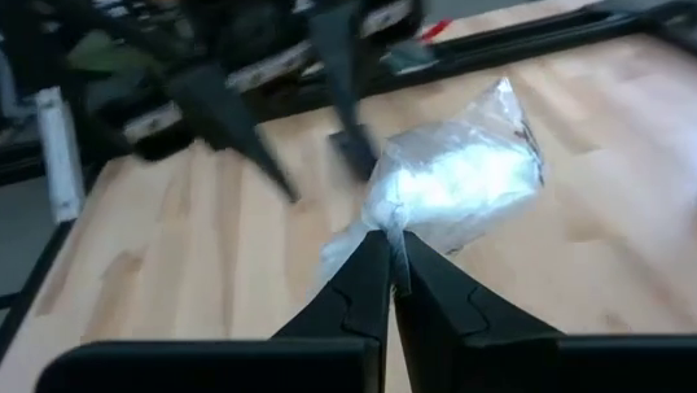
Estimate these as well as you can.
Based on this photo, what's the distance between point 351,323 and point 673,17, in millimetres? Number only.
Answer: 660
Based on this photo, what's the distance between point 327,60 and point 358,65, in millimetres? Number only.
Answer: 23
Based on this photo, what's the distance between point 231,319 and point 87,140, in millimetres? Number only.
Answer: 339
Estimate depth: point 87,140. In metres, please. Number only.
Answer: 0.518
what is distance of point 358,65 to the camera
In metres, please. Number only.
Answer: 0.224
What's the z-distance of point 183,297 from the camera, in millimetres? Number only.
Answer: 355
